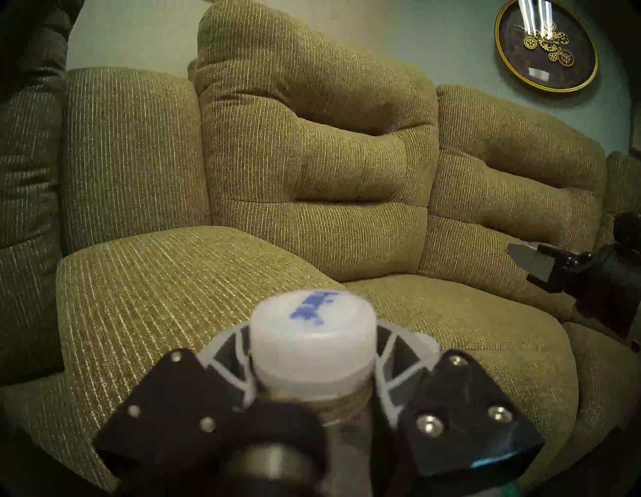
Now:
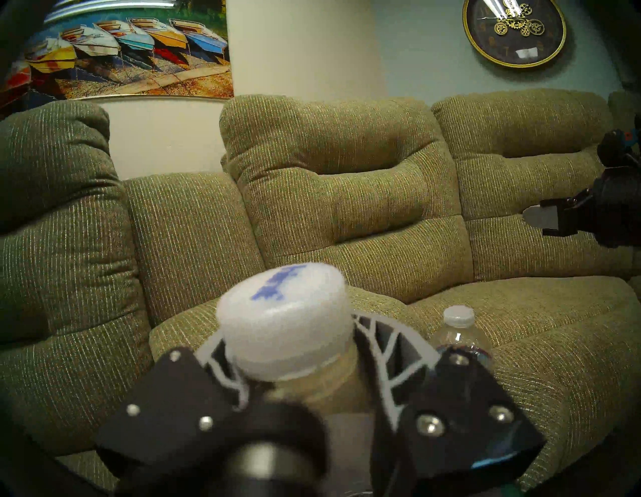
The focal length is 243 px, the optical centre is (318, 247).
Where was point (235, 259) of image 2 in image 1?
[175, 189]
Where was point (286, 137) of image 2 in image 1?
[273, 60]
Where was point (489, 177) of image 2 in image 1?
[467, 180]
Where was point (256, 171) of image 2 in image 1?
[226, 90]
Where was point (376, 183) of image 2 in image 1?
[357, 148]
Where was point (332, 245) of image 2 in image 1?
[291, 202]
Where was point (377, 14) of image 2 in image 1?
out of view
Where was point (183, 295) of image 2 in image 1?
[104, 220]
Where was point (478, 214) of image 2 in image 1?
[442, 212]
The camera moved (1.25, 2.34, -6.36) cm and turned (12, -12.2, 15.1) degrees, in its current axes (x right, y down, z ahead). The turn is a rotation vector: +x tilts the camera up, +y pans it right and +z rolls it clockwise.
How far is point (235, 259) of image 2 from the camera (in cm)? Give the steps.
In image 1: (175, 189)
Lens distortion: too large to triangulate
Depth by eye ≈ 59.8 cm
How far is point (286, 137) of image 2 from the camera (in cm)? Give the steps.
In image 1: (273, 60)
Lens distortion: too large to triangulate
Depth by eye ≈ 61.9 cm
